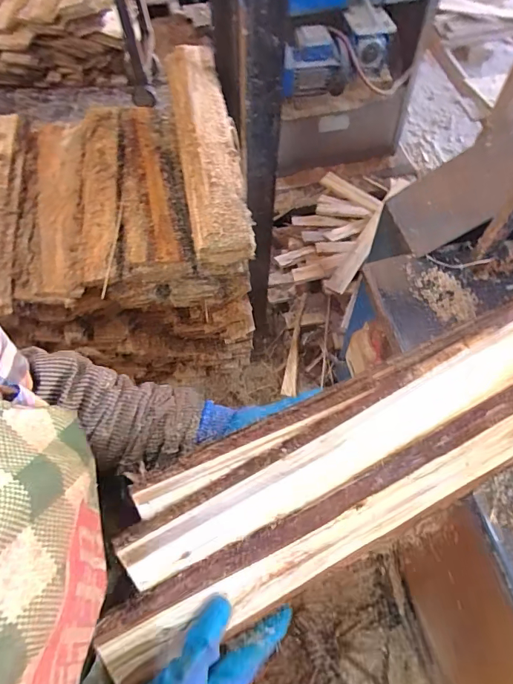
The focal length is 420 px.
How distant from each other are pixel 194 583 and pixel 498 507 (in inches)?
12.49

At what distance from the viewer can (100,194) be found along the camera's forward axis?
0.836 metres

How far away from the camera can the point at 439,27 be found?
5.772ft

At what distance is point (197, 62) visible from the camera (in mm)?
908

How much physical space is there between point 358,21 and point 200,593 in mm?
1455

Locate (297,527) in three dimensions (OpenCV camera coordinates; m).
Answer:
(0.039, 0.171, 0.398)

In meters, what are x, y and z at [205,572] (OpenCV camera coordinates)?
(-0.044, 0.202, 0.384)

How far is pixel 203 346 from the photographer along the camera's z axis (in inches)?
43.03

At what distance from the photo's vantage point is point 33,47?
203.3cm

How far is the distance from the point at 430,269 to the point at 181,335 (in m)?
0.627

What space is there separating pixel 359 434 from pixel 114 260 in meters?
0.530

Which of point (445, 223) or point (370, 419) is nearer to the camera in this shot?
point (370, 419)

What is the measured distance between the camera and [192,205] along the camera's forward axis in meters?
0.744

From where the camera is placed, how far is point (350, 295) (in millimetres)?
1322

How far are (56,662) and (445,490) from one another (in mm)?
352

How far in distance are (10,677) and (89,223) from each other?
74.1 centimetres

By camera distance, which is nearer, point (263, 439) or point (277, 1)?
point (263, 439)

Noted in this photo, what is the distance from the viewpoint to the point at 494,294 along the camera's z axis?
56.7cm

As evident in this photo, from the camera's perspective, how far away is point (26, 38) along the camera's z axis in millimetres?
2027

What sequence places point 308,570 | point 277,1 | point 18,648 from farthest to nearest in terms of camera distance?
point 277,1
point 308,570
point 18,648

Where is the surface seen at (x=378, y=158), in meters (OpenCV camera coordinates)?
(0.519, -0.780, 1.723)

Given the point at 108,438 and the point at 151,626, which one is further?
the point at 108,438

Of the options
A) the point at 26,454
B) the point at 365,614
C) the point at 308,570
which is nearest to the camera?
the point at 26,454
